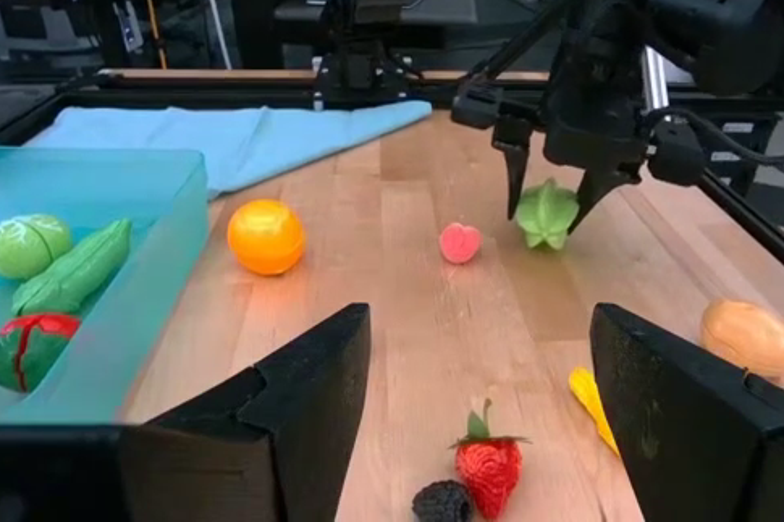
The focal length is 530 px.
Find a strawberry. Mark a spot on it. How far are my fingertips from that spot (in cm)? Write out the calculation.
Where the fingertips would meet: pixel (485, 328), depth: about 11.0 cm
Strawberry: pixel (487, 454), depth: about 24.5 cm
Forward = object depth - fingertip depth = 24.5 - 11.0 = 13.5 cm
Right of the fingertips: about 1.4 cm
Down from the fingertips: about 8.3 cm
Straight-line distance = sqrt(forward^2 + right^2 + down^2) = sqrt(13.5^2 + 1.4^2 + 8.3^2) = 15.9 cm
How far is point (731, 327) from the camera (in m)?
0.323
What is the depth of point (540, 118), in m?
0.378
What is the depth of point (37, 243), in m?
0.349
